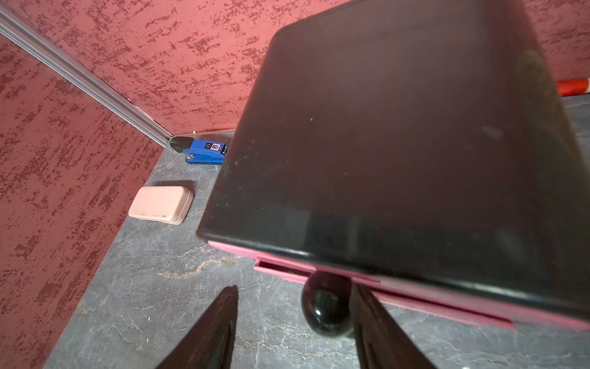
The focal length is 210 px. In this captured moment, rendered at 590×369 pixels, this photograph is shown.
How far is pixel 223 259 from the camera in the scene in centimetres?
33.8

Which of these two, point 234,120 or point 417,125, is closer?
point 417,125

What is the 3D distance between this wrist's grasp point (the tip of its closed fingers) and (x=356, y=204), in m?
0.05

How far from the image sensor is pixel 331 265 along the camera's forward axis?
0.287 ft

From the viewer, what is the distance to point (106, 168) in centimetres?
53.3

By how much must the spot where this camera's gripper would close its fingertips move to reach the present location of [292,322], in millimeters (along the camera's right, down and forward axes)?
(2, 111, 159)

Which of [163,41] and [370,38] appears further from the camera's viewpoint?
[163,41]

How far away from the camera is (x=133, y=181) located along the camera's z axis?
588 millimetres

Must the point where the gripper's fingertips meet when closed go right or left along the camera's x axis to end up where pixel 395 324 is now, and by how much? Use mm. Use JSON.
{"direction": "right", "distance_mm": 35}

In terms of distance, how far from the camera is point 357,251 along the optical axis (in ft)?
0.27

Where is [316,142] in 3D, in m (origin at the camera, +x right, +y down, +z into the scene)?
(0.015, -0.020, 0.118)

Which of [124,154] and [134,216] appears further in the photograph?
[124,154]

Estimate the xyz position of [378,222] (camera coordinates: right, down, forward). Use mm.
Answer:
(36, 16, 85)

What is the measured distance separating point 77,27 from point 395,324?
607mm

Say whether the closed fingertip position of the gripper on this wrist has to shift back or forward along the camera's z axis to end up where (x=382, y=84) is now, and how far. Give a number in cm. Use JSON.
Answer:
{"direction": "forward", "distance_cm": 2.0}

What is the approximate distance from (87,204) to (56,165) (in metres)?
0.10

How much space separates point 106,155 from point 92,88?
0.15 metres

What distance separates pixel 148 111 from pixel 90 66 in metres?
0.14

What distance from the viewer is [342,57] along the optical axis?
0.14m

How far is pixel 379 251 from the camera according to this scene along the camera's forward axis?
0.262 feet

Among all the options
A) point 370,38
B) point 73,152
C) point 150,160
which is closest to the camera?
point 370,38

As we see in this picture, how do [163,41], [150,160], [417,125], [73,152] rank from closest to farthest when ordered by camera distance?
1. [417,125]
2. [163,41]
3. [73,152]
4. [150,160]

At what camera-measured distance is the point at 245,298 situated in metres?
0.29

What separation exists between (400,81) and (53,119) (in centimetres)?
67.4

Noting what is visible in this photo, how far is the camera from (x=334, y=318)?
89 mm

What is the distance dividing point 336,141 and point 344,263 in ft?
0.19

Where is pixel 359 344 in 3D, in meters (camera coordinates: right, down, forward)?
(0.028, 0.061, 0.082)
